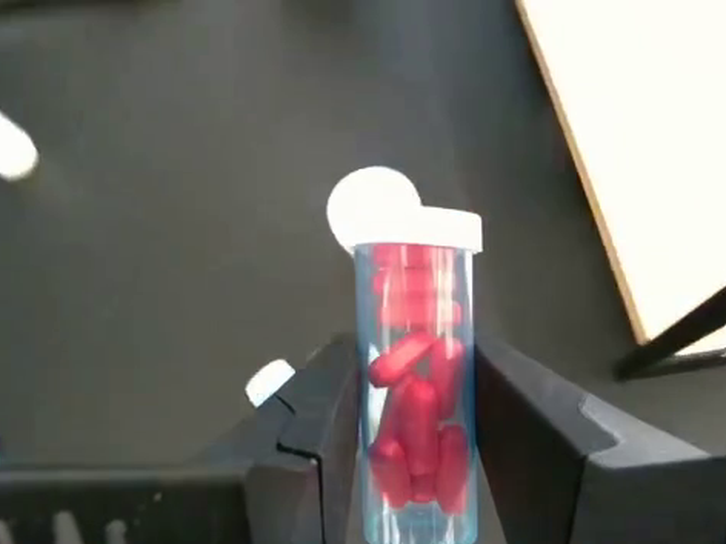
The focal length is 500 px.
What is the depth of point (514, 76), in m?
0.346
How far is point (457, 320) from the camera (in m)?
0.091
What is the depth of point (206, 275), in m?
0.319
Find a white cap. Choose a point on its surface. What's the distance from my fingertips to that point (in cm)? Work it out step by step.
Where the fingertips would meet: pixel (426, 356), depth ≈ 10.9 cm
White cap: pixel (426, 225), depth ≈ 8.9 cm
Forward = object depth - fingertip depth = 8.9 - 10.9 = -2.0 cm
Right of the fingertips ≈ -0.2 cm
Down from the fingertips ≈ -2.7 cm
Distance = √(forward² + right² + down²) = √((-2.0)² + (-0.2)² + (-2.7)²) = 3.4 cm
